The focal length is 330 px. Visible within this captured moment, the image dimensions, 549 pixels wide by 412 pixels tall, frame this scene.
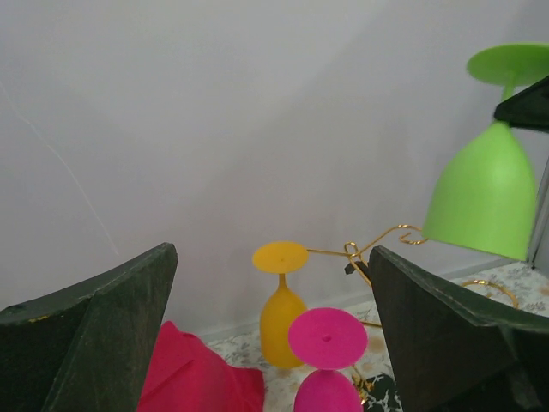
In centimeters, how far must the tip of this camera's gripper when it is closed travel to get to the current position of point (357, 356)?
19.3

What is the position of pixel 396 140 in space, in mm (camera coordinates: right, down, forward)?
(229, -134, 634)

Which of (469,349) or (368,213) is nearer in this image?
(469,349)

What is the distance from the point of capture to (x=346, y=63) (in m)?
0.55

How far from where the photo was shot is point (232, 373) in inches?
22.65

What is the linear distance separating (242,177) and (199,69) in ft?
0.60

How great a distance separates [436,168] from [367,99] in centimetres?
22.5

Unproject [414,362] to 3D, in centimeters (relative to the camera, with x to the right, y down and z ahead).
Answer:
(4.2, 4.6, 10.0)

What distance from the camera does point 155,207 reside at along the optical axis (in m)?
0.57

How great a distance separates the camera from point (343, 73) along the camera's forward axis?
0.56 meters

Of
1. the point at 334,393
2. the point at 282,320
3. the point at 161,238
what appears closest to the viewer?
the point at 334,393

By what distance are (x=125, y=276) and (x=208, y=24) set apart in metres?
0.48

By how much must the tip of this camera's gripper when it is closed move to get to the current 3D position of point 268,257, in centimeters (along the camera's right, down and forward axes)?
(-0.8, 4.3, 29.8)

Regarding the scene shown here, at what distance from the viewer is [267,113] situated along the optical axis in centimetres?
55.0

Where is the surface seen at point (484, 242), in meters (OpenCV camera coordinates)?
(0.161, 0.025, 0.256)

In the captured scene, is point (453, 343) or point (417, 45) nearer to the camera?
point (453, 343)

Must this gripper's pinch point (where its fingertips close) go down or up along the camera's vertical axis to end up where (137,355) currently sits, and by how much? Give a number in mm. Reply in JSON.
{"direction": "down", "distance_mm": 30}

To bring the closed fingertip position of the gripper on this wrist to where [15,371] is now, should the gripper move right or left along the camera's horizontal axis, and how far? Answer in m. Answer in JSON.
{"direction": "left", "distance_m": 0.043}

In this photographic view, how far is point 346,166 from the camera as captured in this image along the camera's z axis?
2.067 feet

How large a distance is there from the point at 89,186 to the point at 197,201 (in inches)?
6.71

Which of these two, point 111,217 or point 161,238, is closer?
point 111,217

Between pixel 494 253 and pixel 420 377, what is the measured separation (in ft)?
0.68

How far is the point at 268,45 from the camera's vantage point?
0.51 metres

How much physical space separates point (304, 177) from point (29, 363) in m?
0.57

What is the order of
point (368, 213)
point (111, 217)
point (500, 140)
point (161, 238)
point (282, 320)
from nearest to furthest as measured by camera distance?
1. point (500, 140)
2. point (282, 320)
3. point (111, 217)
4. point (161, 238)
5. point (368, 213)

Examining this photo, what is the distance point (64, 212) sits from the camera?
532mm

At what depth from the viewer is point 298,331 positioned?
0.32 meters
